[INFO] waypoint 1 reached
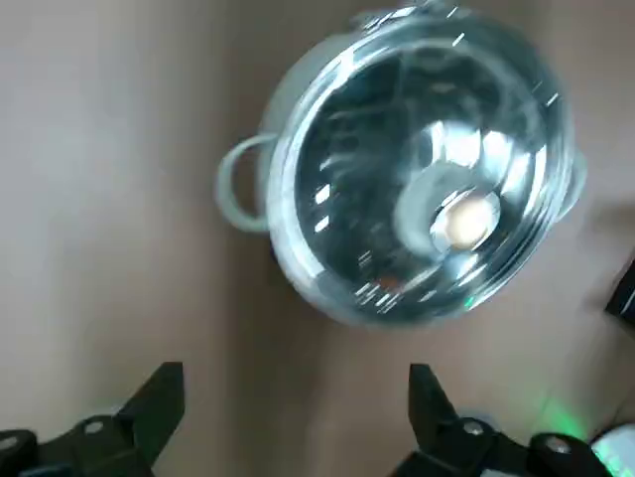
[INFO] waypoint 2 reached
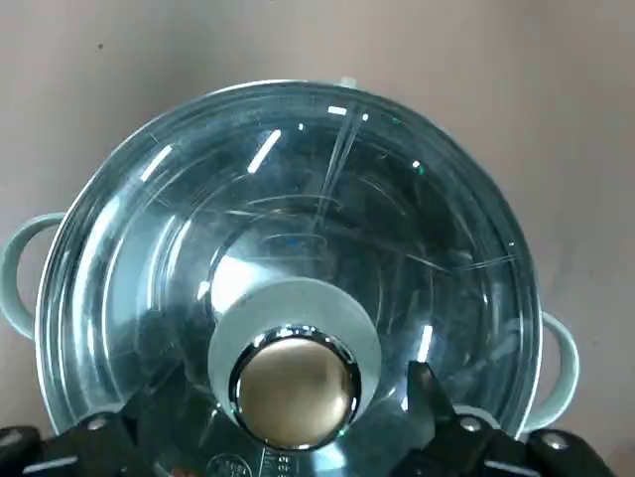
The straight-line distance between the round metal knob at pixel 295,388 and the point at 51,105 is 12.3 inches.
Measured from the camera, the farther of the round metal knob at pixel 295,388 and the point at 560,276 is the point at 560,276.
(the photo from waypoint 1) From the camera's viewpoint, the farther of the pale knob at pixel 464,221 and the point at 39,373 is the point at 39,373.
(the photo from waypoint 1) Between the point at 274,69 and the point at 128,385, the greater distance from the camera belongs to the point at 128,385.
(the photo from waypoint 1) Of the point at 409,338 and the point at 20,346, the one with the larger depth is the point at 409,338.
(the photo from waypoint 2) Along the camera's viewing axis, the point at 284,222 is 7.3 inches out.
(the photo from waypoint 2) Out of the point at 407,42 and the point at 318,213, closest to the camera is the point at 318,213.
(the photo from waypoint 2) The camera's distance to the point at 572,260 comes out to 13.0 inches.
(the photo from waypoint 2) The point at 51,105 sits 11.9 inches from the camera.
